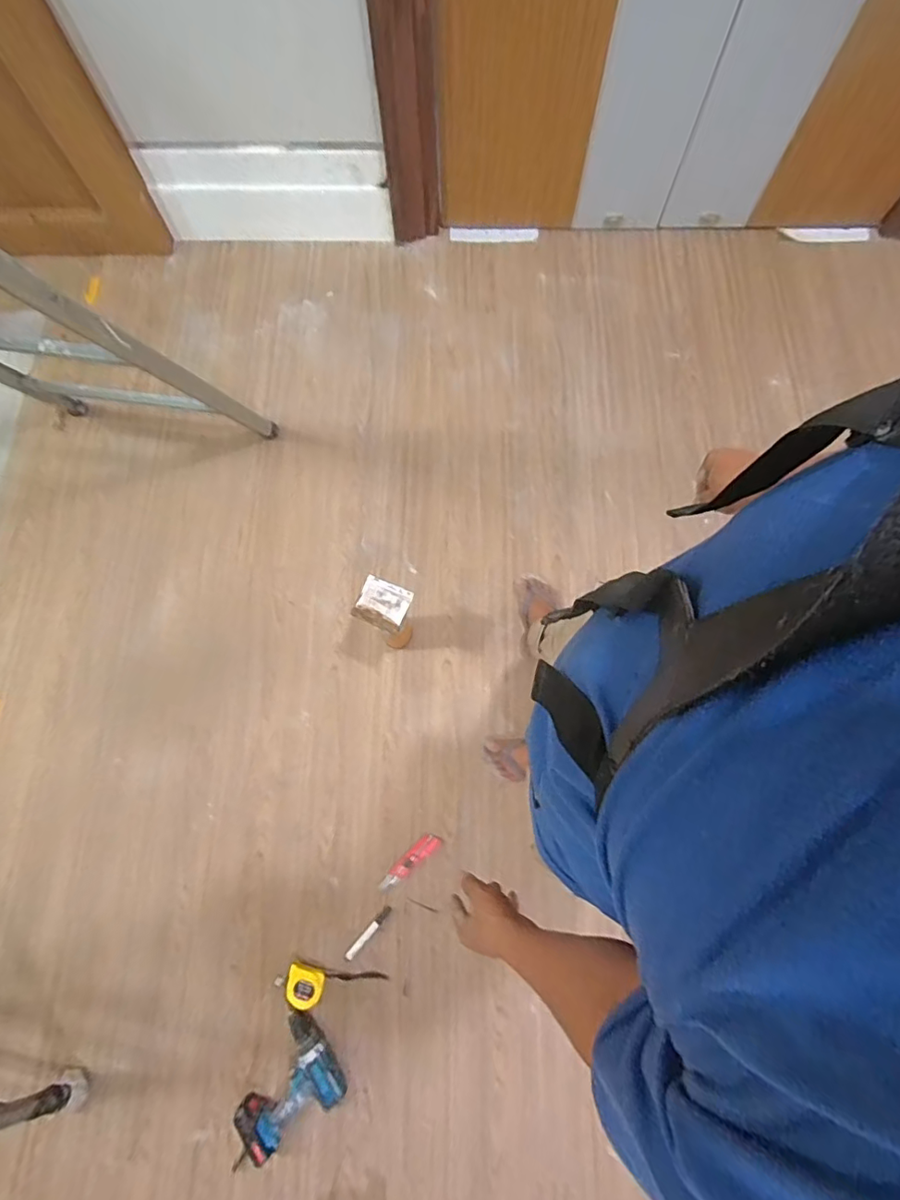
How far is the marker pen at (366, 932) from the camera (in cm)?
119.4
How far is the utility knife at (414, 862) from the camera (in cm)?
123.2
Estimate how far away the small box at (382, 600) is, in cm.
111.2
